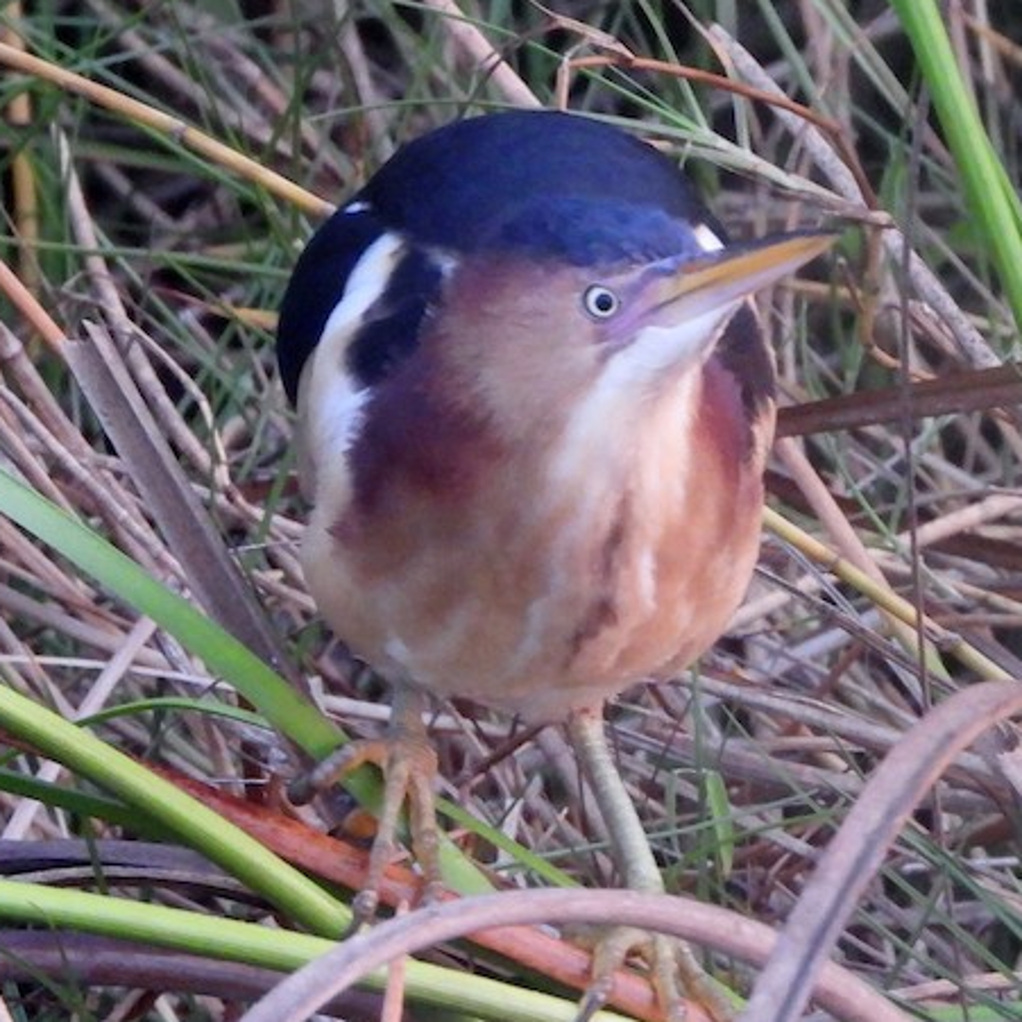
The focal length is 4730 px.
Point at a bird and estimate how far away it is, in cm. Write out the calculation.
Pixel: (529, 454)
Opposite edges: (529, 109), (585, 1016)
Apparent size = √((585 − 529)² + (1016 − 109)²) = 909 px
True size ≈ 17.0 cm
Distance = focal length × true size ÷ apparent size = 4730 × 17.0 ÷ 909 = 88.5 cm
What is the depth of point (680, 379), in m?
0.881
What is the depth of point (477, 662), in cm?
89.2
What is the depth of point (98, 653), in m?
1.077
